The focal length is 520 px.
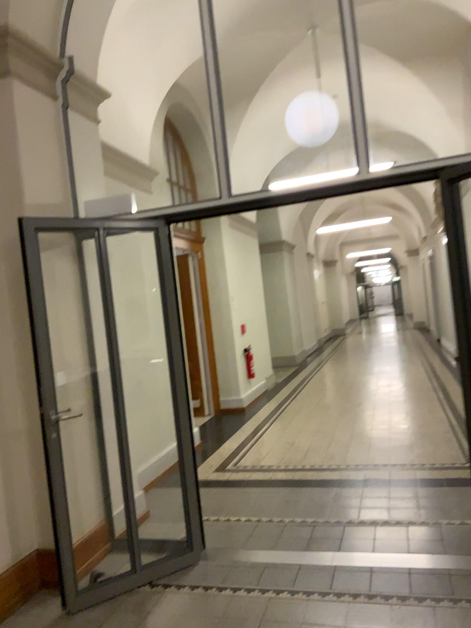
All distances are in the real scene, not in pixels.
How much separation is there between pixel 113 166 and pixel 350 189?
2.48 m

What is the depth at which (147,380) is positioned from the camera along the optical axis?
4.77 metres

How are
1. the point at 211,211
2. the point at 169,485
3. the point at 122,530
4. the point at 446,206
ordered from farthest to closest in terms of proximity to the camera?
the point at 169,485
the point at 122,530
the point at 211,211
the point at 446,206

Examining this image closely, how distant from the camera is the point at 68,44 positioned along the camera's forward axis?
11.6 ft

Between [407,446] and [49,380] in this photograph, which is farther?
[407,446]

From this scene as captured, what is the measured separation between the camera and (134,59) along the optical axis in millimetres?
4941

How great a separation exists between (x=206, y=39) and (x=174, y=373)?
206 centimetres

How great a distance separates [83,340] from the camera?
134 inches

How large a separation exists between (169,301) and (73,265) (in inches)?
26.9

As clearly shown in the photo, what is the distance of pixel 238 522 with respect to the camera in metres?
3.65

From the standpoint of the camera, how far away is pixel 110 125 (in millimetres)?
4656

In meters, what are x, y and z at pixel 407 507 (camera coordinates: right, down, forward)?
(1.21, 1.40, 3.65)

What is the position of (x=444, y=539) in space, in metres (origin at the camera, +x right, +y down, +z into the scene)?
(1.25, 1.39, 3.13)

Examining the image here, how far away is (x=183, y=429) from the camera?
324 cm

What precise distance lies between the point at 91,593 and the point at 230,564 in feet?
2.59

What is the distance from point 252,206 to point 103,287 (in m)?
1.01

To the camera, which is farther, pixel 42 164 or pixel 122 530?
pixel 122 530

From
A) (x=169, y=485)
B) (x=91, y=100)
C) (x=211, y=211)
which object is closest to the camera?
(x=211, y=211)

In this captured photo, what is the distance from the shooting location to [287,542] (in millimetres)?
3268

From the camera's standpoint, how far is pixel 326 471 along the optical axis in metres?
4.52

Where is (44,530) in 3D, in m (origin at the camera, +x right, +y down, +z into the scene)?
(-1.13, 1.32, 3.11)

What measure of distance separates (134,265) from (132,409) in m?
1.34

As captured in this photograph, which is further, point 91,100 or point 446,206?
point 91,100
